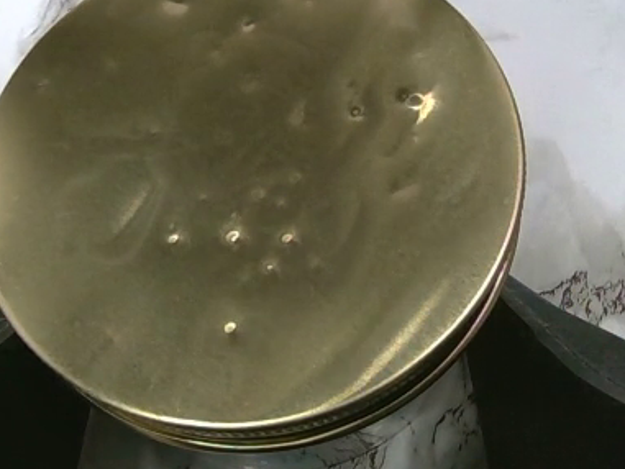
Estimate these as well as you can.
Prompt: Which is nearer to the camera, would you say: the surface at (581,232) or the flat gold lid seen at (248,184)?
Response: flat gold lid seen at (248,184)

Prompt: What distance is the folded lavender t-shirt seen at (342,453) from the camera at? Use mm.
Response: Not in frame

